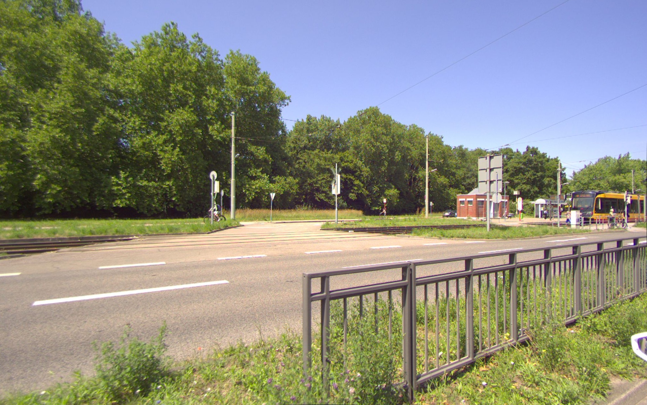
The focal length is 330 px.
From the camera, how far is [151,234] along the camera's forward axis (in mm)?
16415

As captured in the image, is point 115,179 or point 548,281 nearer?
point 548,281

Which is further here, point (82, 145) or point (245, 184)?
point (245, 184)

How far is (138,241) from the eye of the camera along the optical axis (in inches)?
517

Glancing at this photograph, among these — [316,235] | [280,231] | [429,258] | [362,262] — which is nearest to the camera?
[362,262]

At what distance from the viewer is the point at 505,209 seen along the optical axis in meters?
50.3

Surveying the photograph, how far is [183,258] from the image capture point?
31.6 feet

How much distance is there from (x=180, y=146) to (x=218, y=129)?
4596mm

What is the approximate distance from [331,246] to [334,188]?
1212cm

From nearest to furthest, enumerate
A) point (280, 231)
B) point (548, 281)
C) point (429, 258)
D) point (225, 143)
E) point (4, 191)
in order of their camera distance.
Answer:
point (548, 281) < point (429, 258) < point (280, 231) < point (4, 191) < point (225, 143)

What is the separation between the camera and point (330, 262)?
897 cm

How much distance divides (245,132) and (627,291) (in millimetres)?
46098

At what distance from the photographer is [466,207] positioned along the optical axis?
4675 cm

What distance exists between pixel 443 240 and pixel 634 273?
9.90 metres

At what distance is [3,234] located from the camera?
14.2 metres

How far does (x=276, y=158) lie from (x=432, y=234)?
3734cm

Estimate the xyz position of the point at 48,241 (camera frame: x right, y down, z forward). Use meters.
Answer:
(-11.81, 1.48, 14.10)

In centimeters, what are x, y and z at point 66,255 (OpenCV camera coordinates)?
(-742, 138, 949)

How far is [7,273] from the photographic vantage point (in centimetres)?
732

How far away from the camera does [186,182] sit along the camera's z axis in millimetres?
36243

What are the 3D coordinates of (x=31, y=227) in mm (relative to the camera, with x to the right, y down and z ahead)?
(-13649, 1031, 15370)

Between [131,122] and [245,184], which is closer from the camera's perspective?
[131,122]

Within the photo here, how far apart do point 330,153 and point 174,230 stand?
156 ft
